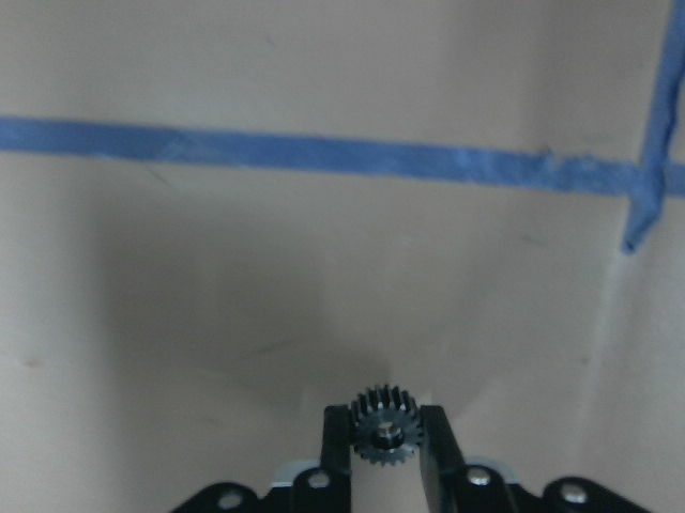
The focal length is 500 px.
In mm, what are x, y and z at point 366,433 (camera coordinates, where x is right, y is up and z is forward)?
(6, -49, 139)

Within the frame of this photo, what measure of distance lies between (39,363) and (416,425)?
12.7 cm

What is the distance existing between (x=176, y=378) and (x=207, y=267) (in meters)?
0.042

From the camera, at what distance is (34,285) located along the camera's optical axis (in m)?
0.160

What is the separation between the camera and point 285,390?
0.553 feet

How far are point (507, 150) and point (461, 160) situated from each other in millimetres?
13

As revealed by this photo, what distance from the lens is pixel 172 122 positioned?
14.4 cm

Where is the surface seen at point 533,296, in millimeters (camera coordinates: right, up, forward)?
(59, -12, 157)

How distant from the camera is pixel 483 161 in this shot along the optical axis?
0.477ft

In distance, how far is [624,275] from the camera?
0.154 metres

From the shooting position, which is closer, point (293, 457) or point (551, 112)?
point (551, 112)

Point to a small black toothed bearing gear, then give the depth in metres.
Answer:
(389,433), 0.139 metres

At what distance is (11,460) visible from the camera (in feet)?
0.588

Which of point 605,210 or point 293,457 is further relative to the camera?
point 293,457

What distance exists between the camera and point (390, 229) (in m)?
0.152

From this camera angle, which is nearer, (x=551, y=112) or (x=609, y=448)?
(x=551, y=112)

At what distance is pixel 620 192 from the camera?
147 millimetres

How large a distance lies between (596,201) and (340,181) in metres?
0.077
